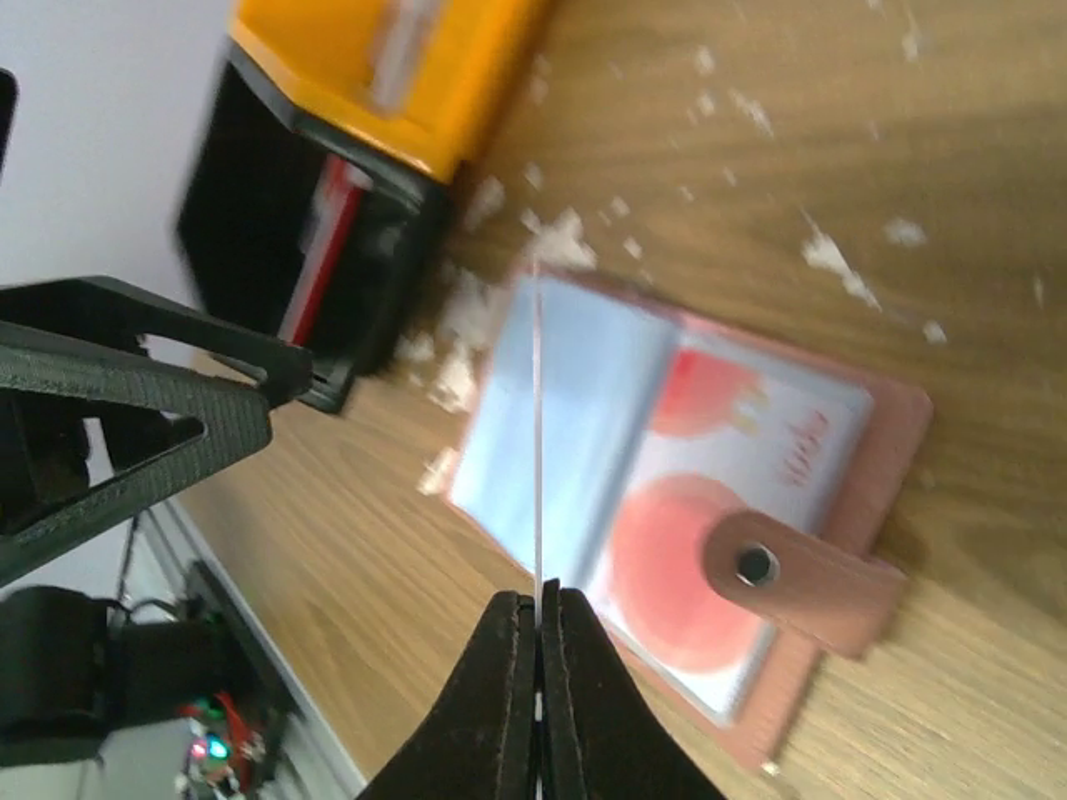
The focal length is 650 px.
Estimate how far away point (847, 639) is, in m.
0.144
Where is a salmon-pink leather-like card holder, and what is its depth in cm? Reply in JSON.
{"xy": [724, 465], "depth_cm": 17.7}
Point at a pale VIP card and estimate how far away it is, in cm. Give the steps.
Location: (751, 429)
Opposite edges: (653, 666), (781, 362)
Apparent size = √((781 − 653)² + (666 − 362)²) = 330 px
Physical size ≈ 9.2 cm
Depth = focal length × physical size / apparent size = 650 × 9.2 / 330 = 18.1 cm
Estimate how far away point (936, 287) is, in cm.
15.2
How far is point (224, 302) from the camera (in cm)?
33.9
